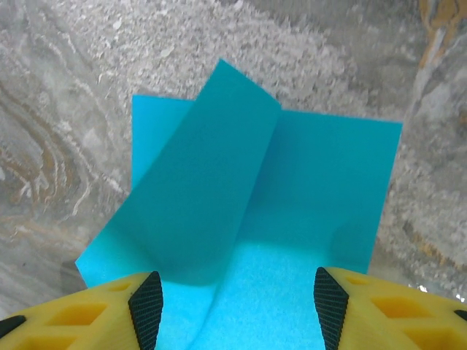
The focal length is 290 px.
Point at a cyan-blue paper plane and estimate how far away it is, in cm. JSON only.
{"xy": [255, 193], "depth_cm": 10.3}
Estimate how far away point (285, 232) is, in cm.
10.3
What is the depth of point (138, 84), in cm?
10.8
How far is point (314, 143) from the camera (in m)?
0.094
